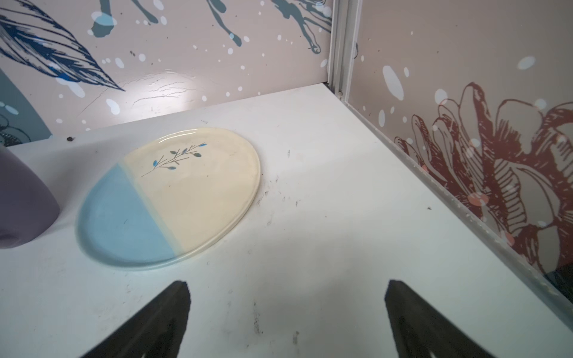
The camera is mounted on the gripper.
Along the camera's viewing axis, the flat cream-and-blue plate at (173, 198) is 0.24m out.
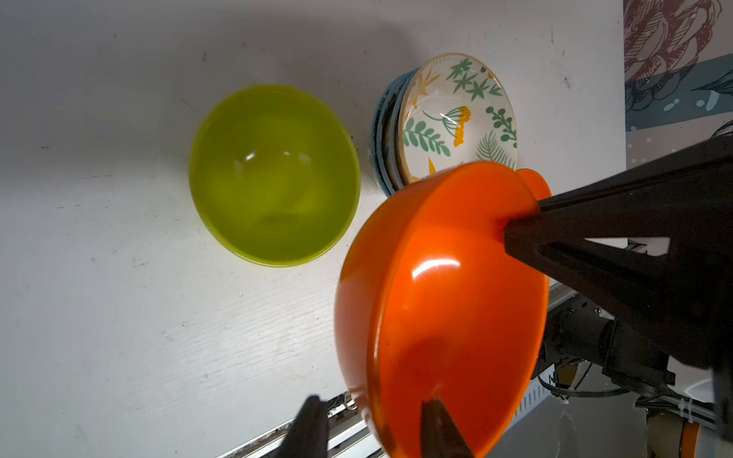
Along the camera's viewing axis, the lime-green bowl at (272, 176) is 0.25m out.
